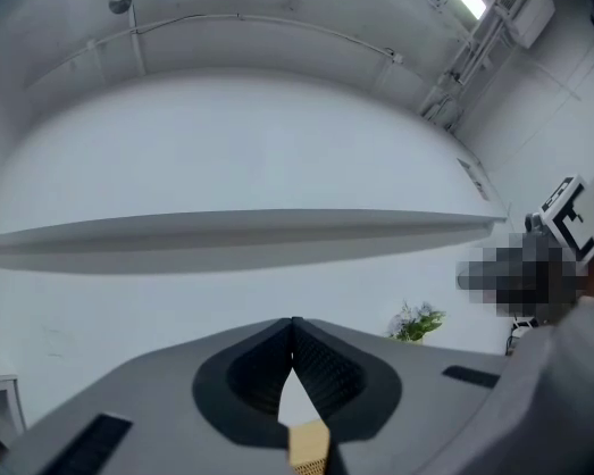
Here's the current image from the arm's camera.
Give me the depth of the spot at pixel (252,258). Don't use digits. Sixty-four centimetres.
What's the depth of the spot at pixel (393,100) in this frame? Don't use digits. One hundred sixty-eight centimetres.
Give me the depth of the spot at pixel (225,294). Don't use digits. Fifty-six centimetres.
How much depth separates the spot at pixel (211,191) from the spot at pixel (284,174)? Don't use digits. Eleven centimetres.
In this picture, how far from the camera is the spot at pixel (167,319)? Don't use digits. Forty-six centimetres.
Let me know the depth of the spot at pixel (259,222). Don't use digits. Sixty-three centimetres.
